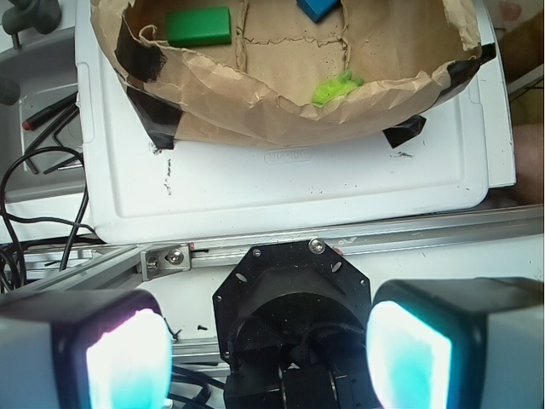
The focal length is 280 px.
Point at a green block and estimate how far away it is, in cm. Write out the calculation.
Position in the image: (199, 26)
Endpoints: (166, 31), (230, 25)
Size in the image = sqrt((230 - 166)^2 + (31 - 25)^2) = 64 px
Real size: about 5.9 cm
Distance = focal length * real size / size in the image = 280 * 5.9 / 64 = 25.8 cm
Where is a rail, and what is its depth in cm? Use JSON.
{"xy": [341, 238], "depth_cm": 27.6}
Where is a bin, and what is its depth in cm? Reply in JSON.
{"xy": [282, 111], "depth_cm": 14.6}
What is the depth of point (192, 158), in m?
0.277
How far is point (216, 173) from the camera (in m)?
0.277
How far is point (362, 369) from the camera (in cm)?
16.0
